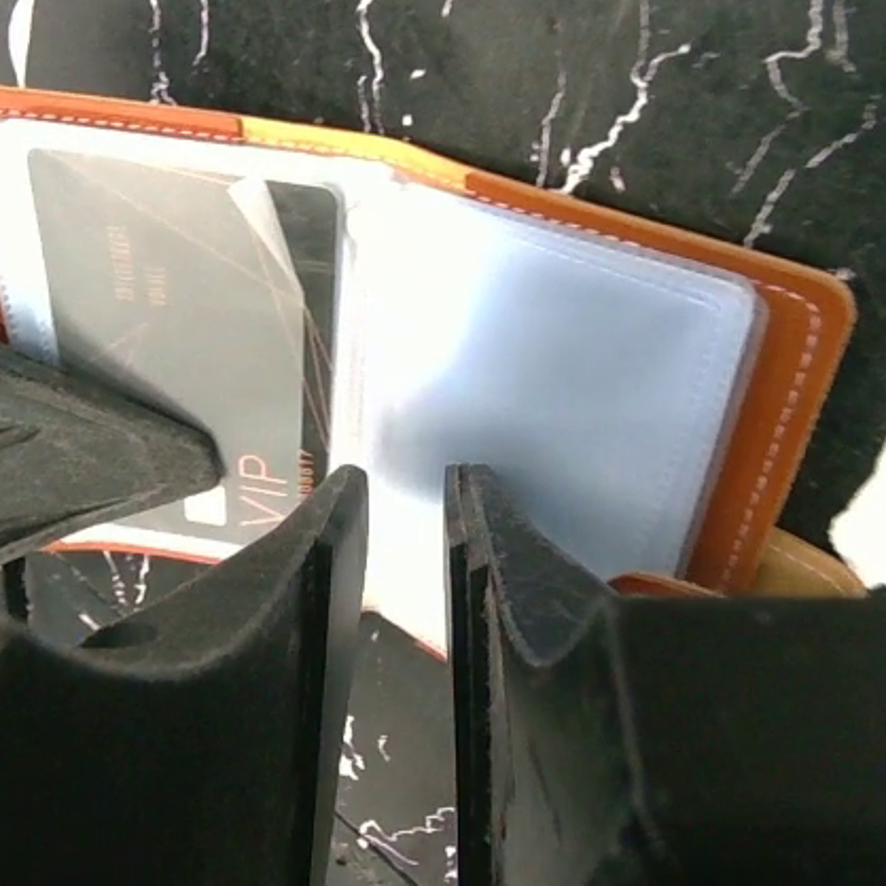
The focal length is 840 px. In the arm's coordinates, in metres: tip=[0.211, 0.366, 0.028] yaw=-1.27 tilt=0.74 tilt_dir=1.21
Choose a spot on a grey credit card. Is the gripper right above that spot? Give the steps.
Grey credit card: at (191, 280)
Where the gripper would land: (414, 472)
Gap right in the image ≈ -0.041 m
Gap up in the image ≈ 0.030 m
Image right, in the arm's axes = (cos(yaw), sin(yaw)) = (cos(-1.27), sin(-1.27)) = (0.296, -0.955)
Image up, in the arm's axes = (-sin(yaw), cos(yaw)) = (0.955, 0.296)
Move = gap right * image right + gap up * image up = -0.041 * (0.296, -0.955) + 0.030 * (0.955, 0.296) = (0.017, 0.048) m
Target = tip + move = (0.211, 0.366) + (0.017, 0.048) = (0.228, 0.414) m
Distance to move = sqrt(0.017^2 + 0.048^2) = 0.051 m
Lined up (within 0.02 m)? 0.051 >= 0.02, so no
